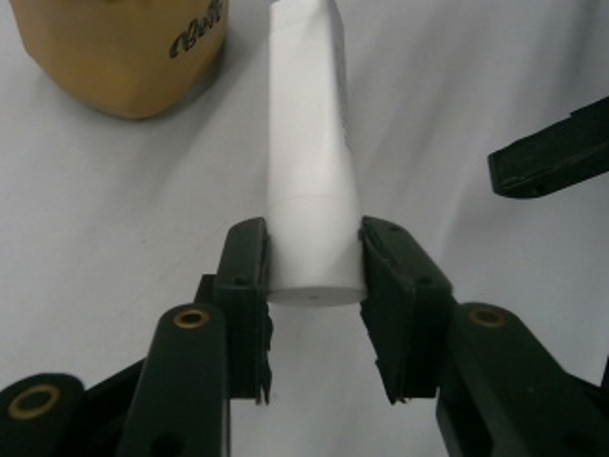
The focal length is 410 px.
Give the depth of pixel (109, 195) relative to the camera. Answer in inches. Answer: Roughly 6.2 in from the viewpoint.
how far pixel (589, 122) from pixel (314, 115)
Answer in inches. Answer: They're about 3.5 in apart.
Check whether the distance from the camera to pixel (332, 79) exceeds 2 in. Yes or no? Answer: yes
How far from pixel (208, 84) is pixel (332, 79), in inches? Answer: It's about 4.0 in.
